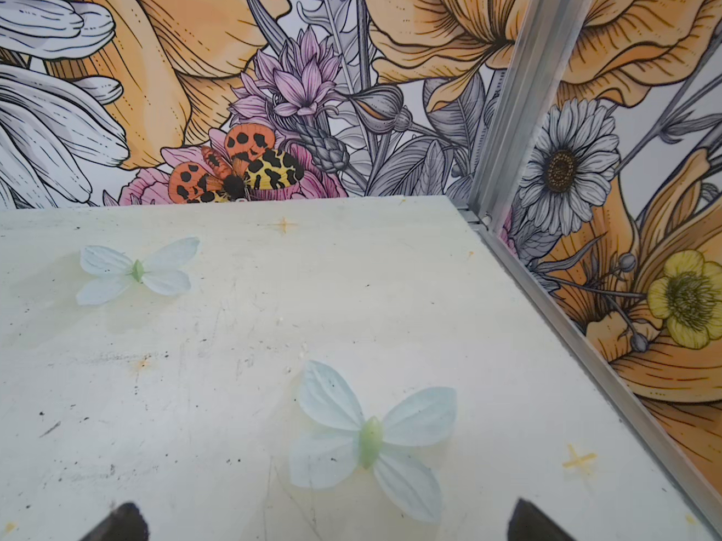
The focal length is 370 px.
**Question:** the depth at the point at <678, 30>? In cm, please.
**Answer:** 30.0 cm.

**Question:** What is the true 3D distance from the point at <502, 429> to the point at <227, 165>? In cm, please.
**Answer:** 36.1 cm.

**Question:** Judge whether the point at <502, 429> lies more than 15 cm away from the camera.
**Answer:** Yes.

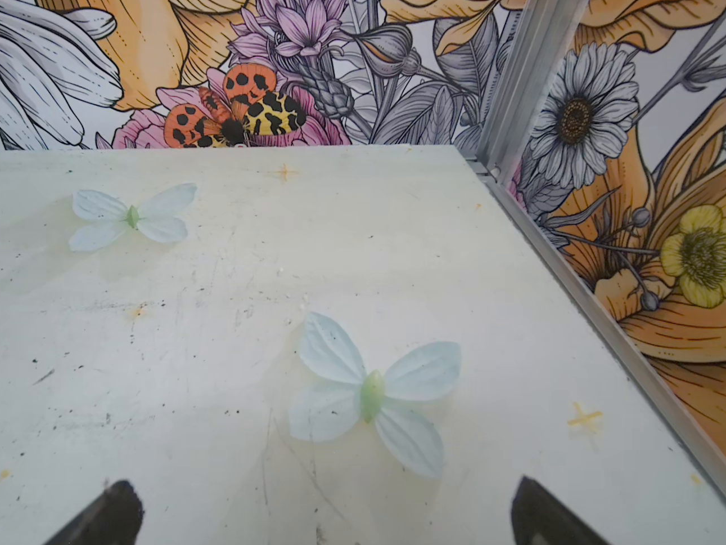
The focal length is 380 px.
**Question:** the depth at the point at <602, 227>? In cm, please.
**Answer:** 36.5 cm.

**Question:** What is the true 3D distance from the point at <241, 333> to the point at <495, 267>? In cm, please.
**Answer:** 19.5 cm.

**Question:** Judge whether the point at <205, 383> lies more than 8.2 cm away from the camera.
**Answer:** Yes.

